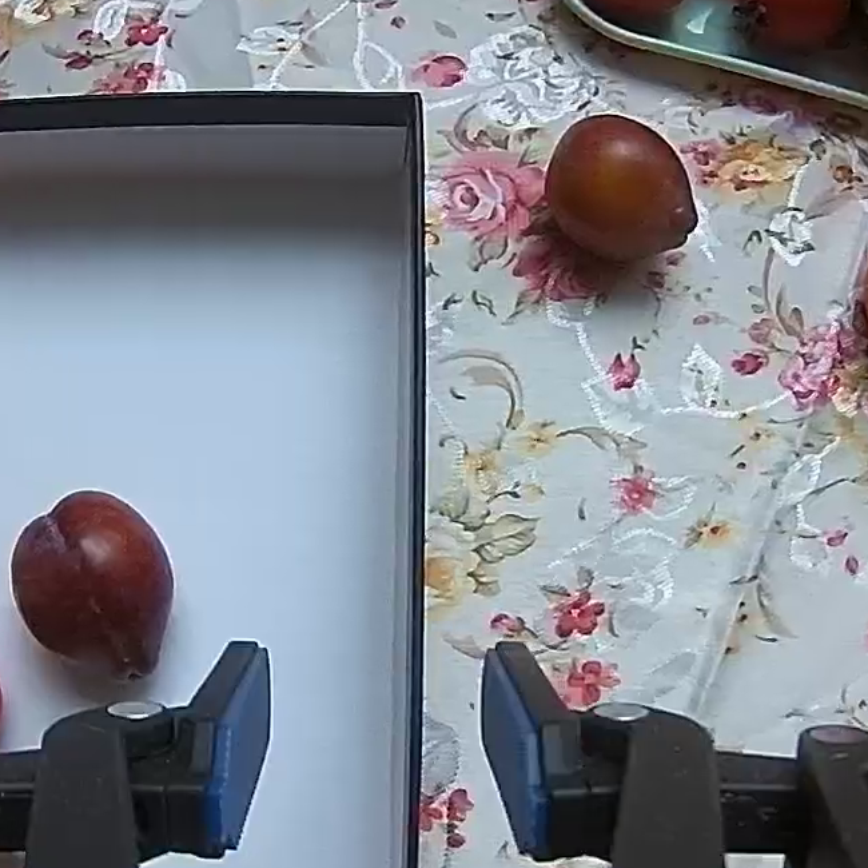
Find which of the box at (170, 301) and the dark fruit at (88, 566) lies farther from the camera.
The box lies farther out.
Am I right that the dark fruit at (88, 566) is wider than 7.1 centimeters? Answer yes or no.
No
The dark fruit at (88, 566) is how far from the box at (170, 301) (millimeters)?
Around 74 millimeters.
